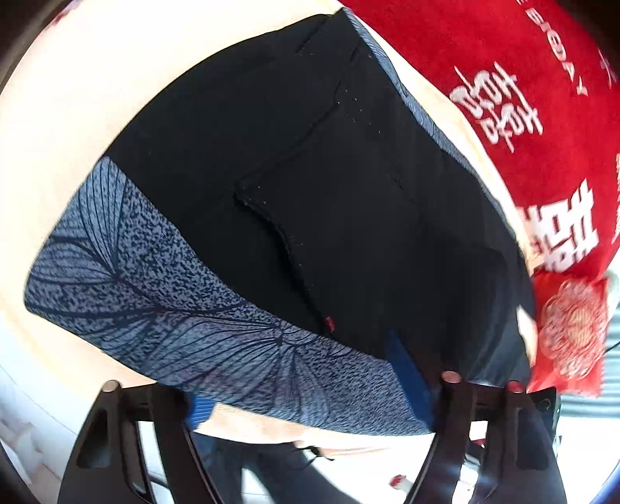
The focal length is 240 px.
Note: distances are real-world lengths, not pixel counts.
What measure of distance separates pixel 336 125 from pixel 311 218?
0.274 feet

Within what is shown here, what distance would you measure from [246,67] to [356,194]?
124mm

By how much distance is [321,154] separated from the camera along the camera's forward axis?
0.150 metres

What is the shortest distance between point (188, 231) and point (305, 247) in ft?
0.214

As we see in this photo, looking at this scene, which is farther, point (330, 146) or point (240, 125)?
point (330, 146)

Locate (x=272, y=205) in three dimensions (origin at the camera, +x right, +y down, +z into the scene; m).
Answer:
(-0.022, -0.033, 0.130)

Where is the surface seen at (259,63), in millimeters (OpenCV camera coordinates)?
(-39, -147, 126)

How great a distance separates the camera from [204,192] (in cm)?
11.1

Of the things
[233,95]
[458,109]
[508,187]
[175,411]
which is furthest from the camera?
[508,187]

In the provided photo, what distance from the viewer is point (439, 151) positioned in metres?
0.261

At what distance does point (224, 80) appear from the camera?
0.114 meters

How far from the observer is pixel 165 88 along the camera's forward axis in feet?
0.315

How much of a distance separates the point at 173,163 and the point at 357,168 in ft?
0.409

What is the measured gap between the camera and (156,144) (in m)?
0.096

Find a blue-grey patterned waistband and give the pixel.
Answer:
(186, 310)

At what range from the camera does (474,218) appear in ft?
0.847

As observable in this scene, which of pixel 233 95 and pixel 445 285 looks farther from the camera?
pixel 445 285

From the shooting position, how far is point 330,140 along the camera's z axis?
156 mm

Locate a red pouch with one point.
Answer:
[570,333]
